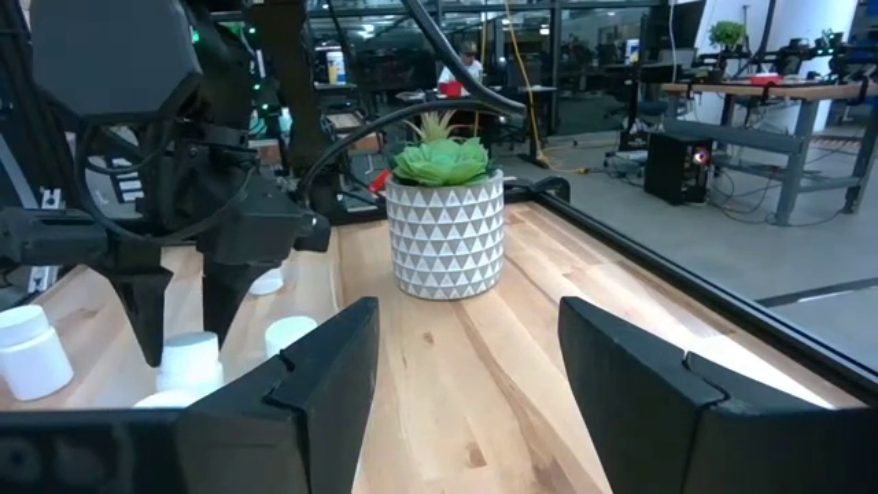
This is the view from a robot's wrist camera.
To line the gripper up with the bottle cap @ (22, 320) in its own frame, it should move 344 mm left and 125 mm down.
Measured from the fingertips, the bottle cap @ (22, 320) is 425 mm away.
